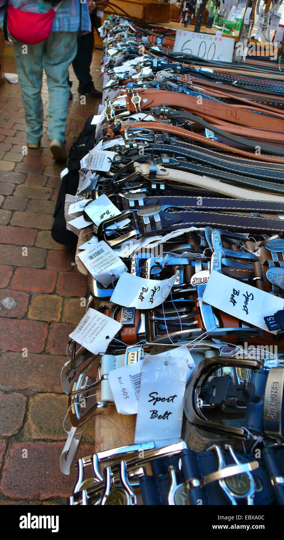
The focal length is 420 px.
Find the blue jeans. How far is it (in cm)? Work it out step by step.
Location: (56, 82)
Edge pixels: (37, 142), (52, 32)
Apparent size = √((52 − 37)² + (142 − 32)²) = 111 px
True size ≈ 80.0 cm
Depth = focal length × true size / apparent size = 420 × 80.0 / 111 = 302.7 cm
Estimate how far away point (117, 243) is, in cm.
154.6
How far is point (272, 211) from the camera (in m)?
1.774
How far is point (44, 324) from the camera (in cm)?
216.8
